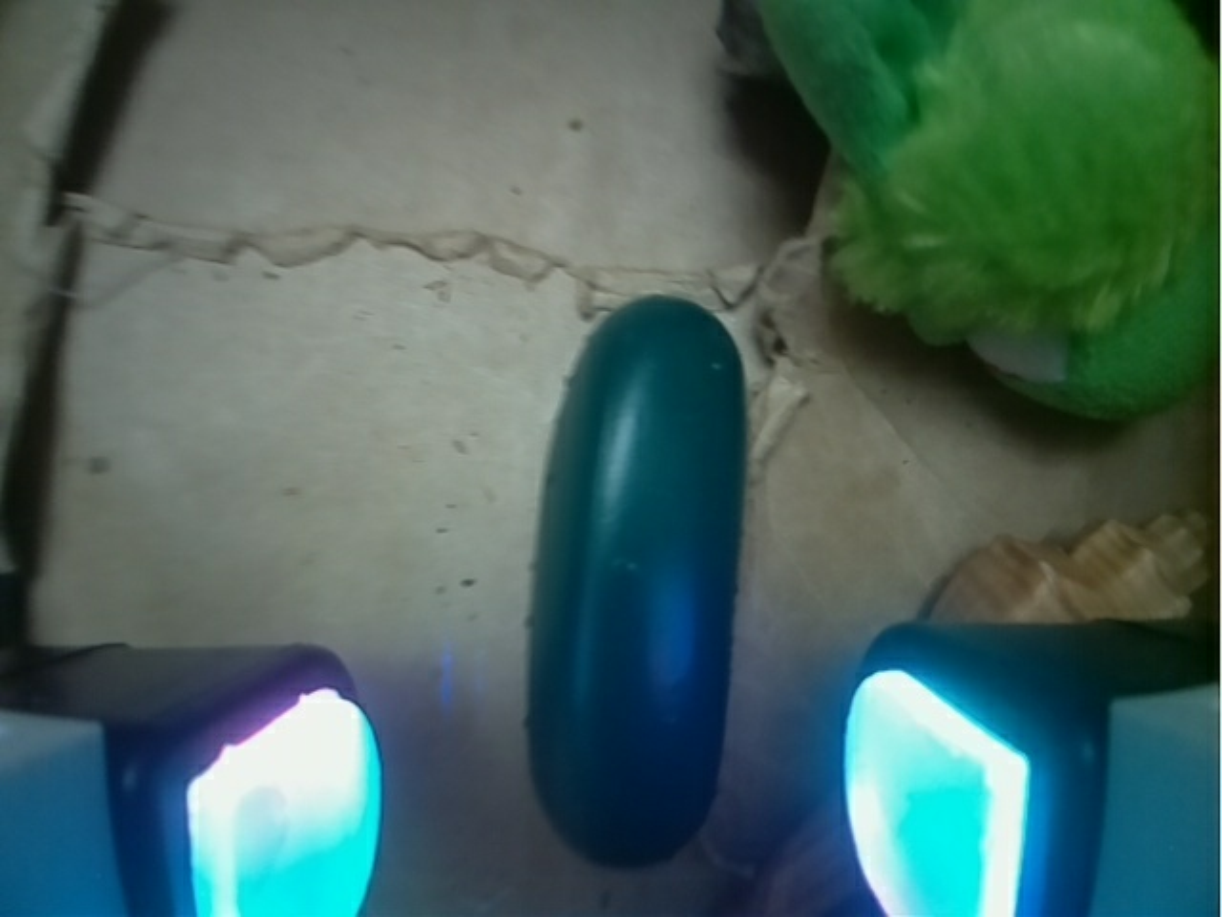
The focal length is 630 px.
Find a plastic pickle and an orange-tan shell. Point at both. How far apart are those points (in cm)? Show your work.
Plastic pickle: at (636, 583), depth ~ 7.1 cm
Orange-tan shell: at (1079, 570), depth ~ 7.5 cm
Gap in the image plane ~ 5.6 cm
Depth gap = 7.5 - 7.1 = 0.4 cm
Straight-line distance = sqrt(gap in the image plane**2 + depth gap**2) = sqrt(5.6**2 + 0.4**2) = 5.6 cm
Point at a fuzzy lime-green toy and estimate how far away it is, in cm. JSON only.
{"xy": [1012, 180], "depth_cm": 5.6}
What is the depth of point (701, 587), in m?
0.072
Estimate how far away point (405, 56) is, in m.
0.094
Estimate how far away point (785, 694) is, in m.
0.089
